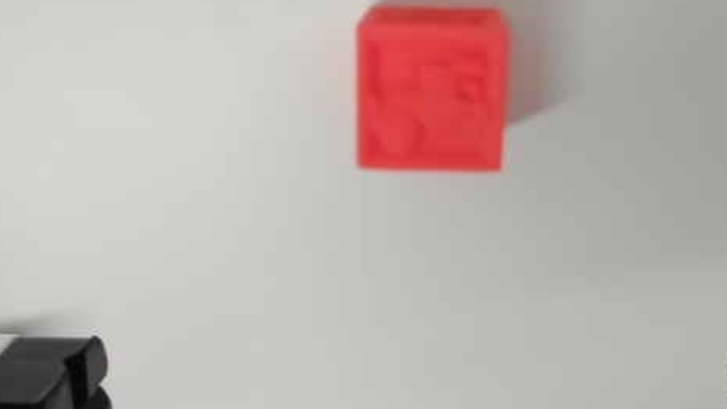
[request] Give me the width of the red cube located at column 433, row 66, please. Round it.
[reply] 5 centimetres
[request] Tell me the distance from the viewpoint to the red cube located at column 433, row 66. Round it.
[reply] 28 centimetres
